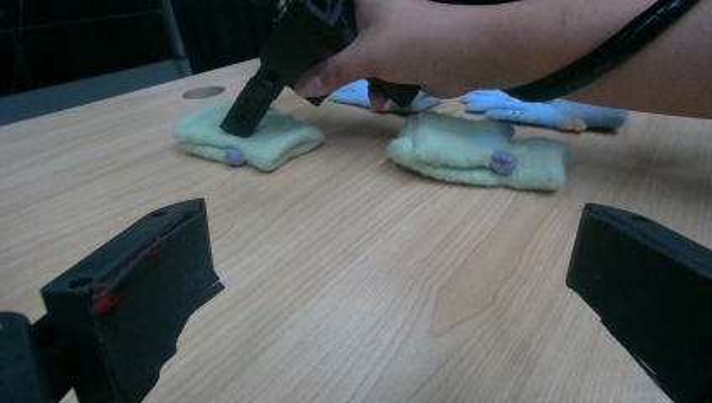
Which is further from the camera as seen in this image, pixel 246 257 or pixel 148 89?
pixel 148 89

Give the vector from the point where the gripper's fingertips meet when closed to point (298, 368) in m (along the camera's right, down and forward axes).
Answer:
(-0.032, 0.057, 0.025)

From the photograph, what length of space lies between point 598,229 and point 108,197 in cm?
27.8

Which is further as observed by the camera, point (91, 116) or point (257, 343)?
point (91, 116)

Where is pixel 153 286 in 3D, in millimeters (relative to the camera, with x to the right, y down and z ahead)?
(-38, 16, 68)

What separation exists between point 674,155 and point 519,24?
16.1 centimetres

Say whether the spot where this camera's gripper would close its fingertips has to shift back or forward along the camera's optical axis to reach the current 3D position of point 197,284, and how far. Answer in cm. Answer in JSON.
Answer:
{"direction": "back", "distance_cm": 2.7}

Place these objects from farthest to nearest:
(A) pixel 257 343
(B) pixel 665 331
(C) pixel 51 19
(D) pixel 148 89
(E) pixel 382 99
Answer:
(C) pixel 51 19 > (D) pixel 148 89 > (E) pixel 382 99 > (A) pixel 257 343 > (B) pixel 665 331

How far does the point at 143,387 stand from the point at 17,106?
1782mm

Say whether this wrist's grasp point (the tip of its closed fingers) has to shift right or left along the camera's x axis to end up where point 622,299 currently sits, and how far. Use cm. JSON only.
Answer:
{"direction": "right", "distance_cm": 4.5}

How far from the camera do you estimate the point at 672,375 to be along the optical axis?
6.5 centimetres

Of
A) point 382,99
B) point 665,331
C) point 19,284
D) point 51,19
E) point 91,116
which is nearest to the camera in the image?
point 665,331

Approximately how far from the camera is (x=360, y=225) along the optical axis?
0.684 ft

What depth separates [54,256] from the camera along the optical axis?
199mm

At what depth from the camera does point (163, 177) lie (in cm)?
26.6

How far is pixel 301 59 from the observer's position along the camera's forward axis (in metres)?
0.241

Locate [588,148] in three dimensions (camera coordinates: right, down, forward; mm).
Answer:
(177, -40, 273)

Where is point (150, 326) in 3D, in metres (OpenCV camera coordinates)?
(-0.038, 0.023, 0.067)

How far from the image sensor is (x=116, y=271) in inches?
2.38

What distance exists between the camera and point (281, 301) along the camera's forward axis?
165mm

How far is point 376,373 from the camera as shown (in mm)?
135

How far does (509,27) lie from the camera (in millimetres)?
205

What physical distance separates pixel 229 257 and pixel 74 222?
11.5cm

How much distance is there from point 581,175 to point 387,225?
0.143 m

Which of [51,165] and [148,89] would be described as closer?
[51,165]

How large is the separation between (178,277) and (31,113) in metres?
1.752

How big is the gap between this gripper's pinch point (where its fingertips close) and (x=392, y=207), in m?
0.111
